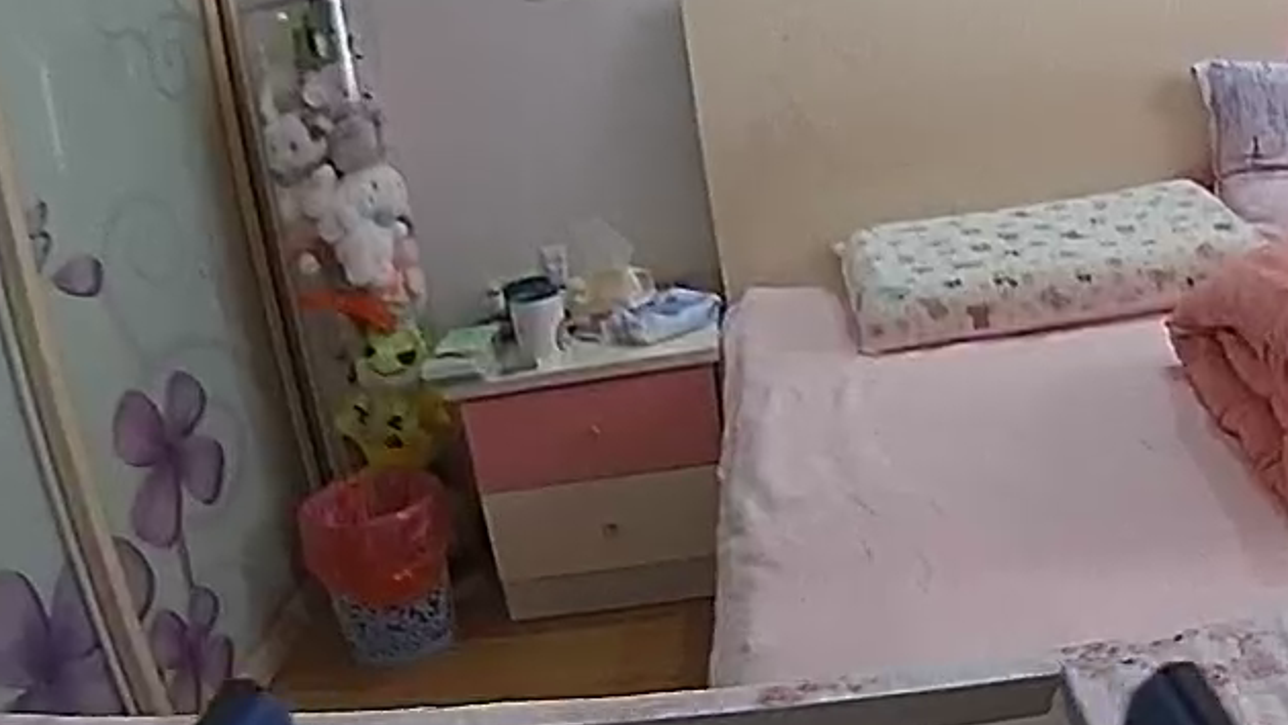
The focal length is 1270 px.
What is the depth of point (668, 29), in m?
2.270
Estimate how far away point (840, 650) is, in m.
1.102
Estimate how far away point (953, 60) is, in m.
2.185
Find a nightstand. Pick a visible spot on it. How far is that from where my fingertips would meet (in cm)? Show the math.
Where the fingertips would meet: at (723, 702), depth ≈ 12.9 cm
Nightstand: at (594, 451), depth ≈ 208.7 cm
Forward = object depth - fingertip depth = 208.7 - 12.9 = 195.8 cm
Right of the fingertips ≈ -19.7 cm
Down from the fingertips ≈ 12.6 cm
Straight-line distance = √(forward² + right² + down²) = √(195.8² + (-19.7)² + 12.6²) = 197.2 cm
